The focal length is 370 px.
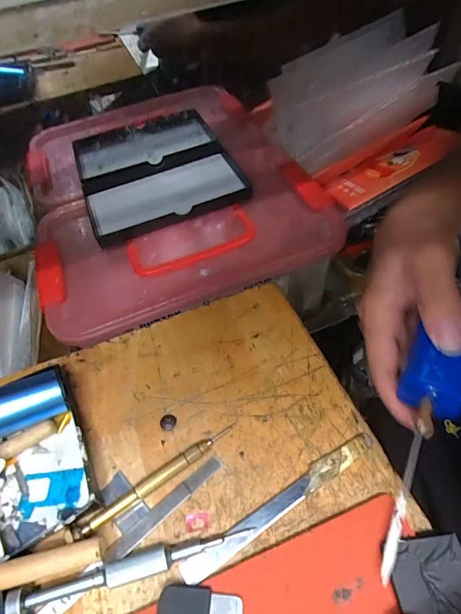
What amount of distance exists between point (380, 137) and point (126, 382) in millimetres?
406

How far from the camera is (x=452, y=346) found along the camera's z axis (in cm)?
22.0

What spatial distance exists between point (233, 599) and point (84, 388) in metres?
0.162

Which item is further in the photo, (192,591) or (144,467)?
(144,467)

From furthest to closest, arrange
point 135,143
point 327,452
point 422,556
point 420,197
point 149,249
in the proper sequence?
point 135,143
point 149,249
point 420,197
point 327,452
point 422,556

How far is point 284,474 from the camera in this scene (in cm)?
22.4

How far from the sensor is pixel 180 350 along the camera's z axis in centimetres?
28.1

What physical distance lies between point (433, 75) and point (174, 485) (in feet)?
1.738

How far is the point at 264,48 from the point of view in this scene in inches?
14.59

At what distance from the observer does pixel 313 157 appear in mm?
466

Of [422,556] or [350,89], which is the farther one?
[350,89]

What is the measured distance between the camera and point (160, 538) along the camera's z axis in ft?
0.688

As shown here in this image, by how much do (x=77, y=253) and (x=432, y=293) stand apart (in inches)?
13.41

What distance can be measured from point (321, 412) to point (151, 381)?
0.393 ft

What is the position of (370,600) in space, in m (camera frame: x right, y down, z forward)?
(0.068, 0.143, 0.182)

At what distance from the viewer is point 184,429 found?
0.246m

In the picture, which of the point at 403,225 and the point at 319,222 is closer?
the point at 403,225

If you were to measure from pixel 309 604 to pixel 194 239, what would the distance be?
0.312 metres

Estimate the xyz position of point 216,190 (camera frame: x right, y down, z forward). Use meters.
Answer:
(-0.015, -0.130, 0.416)

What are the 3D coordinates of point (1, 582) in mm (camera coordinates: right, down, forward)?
(-113, 136, 184)

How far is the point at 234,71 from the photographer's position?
0.416m

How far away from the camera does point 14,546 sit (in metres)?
0.209

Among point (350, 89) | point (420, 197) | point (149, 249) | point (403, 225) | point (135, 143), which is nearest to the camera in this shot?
point (403, 225)
